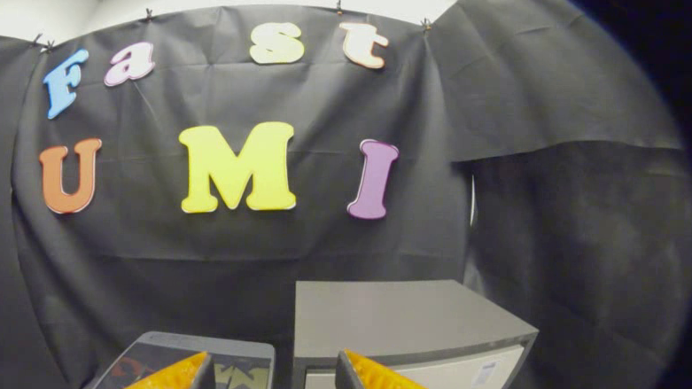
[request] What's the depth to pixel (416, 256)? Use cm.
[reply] about 93.0 cm
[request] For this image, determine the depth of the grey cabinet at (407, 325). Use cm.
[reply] about 37.2 cm
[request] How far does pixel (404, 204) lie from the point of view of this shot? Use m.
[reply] about 0.952 m
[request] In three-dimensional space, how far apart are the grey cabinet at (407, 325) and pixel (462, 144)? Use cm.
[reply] about 76.5 cm
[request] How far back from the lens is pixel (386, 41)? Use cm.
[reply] about 100.7 cm
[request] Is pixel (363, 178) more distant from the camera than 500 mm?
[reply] yes
